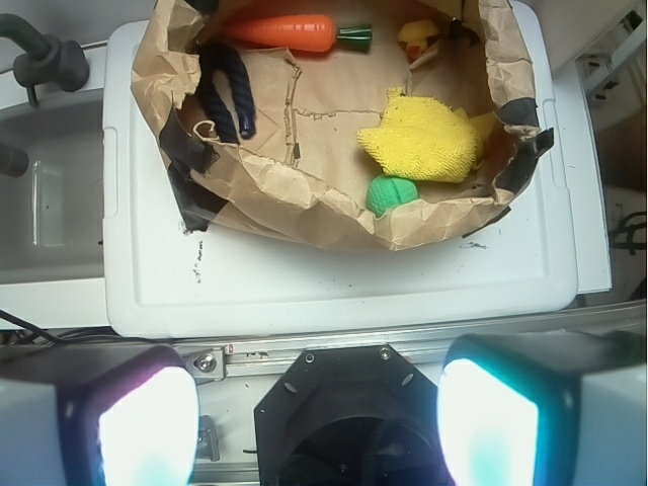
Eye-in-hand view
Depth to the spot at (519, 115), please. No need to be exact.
It's roughly 19 cm from the lens.
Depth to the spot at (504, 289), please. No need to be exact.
It's roughly 28 cm from the lens.
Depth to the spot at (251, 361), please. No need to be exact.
It's roughly 28 cm from the lens.
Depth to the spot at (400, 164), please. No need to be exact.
It's roughly 25 cm from the lens.
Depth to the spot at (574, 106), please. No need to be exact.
It's roughly 29 cm from the lens.
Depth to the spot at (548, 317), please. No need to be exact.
It's roughly 28 cm from the lens.
